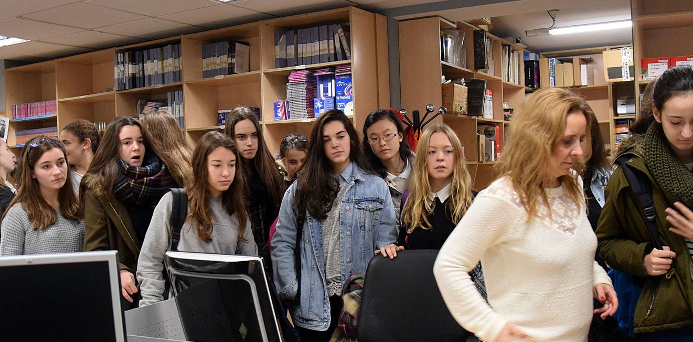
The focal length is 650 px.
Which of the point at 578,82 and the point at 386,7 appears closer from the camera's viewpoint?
the point at 386,7

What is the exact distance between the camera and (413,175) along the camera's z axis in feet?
9.32

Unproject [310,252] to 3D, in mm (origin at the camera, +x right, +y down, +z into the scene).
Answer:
(-157, 351, 2799)

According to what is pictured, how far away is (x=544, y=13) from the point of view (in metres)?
6.65

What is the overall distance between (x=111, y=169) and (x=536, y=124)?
198 cm

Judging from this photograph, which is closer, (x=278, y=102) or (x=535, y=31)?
(x=278, y=102)

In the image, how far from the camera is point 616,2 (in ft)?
19.3

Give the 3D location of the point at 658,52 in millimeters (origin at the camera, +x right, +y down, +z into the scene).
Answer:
(2163, -820, 4593)

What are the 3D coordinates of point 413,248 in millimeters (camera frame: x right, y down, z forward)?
(280, 326, 2735)

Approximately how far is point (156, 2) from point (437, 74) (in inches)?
90.4

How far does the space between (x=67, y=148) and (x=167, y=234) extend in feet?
4.42

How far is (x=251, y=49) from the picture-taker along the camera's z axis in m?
6.08

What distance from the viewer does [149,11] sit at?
17.5 feet

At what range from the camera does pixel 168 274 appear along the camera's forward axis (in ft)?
6.27

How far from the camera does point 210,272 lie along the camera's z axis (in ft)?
5.69

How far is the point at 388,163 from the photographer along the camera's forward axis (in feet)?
10.5

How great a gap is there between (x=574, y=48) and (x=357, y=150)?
6.83 m

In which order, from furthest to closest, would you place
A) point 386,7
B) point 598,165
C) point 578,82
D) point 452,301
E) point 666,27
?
point 578,82 → point 386,7 → point 666,27 → point 598,165 → point 452,301

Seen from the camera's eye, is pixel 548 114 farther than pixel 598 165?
No

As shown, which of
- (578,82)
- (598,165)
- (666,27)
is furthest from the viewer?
(578,82)

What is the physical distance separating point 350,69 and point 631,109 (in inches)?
148

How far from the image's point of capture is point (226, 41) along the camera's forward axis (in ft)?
20.0

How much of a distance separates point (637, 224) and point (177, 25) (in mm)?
4818
